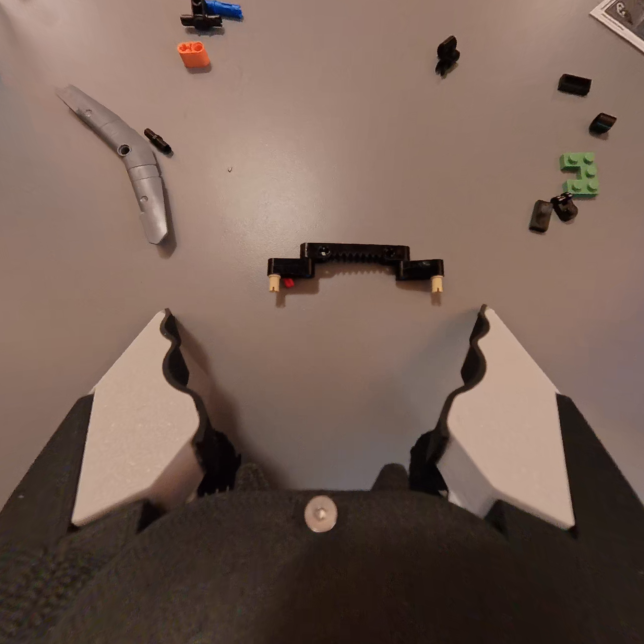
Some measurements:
Query: Can you tell if the orange connector at [194, 54] is more than 10cm away from the camera? True or false?
Result: True
Query: distance camera the green notched plate at [581, 174]
Answer in centimetres. Use a full sentence.
Result: The range from the camera to the green notched plate at [581, 174] is 14.6cm.
Query: At what distance from the camera does the black toothed rack assembly at [355, 250] appear? Answer in centimetres. Use a full sentence.
Result: Seen from the camera, the black toothed rack assembly at [355, 250] lies at a depth of 13.7cm.
Query: the depth at the black pin at [158, 139]? Answer in centimetres. Use a full sentence.
Result: Seen from the camera, the black pin at [158, 139] lies at a depth of 15.3cm.
Query: The curved silver-grey panel at [138, 161] nearer to the lens than the point at [152, 425]? True or false?
Result: False
Query: Check whether the distance from the camera to the point at [498, 17] exceeds 10cm. True or false?
Result: True
Query: I'd like the distance from the camera to the point at [601, 18]. Answer in centimetres. Use a full sentence.
Result: The scene depth at the point at [601, 18] is 16.4cm.
